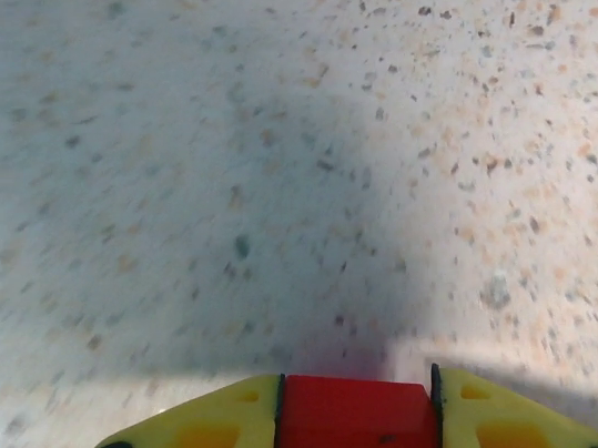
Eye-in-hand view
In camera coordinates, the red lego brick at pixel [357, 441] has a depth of 7.2 cm.
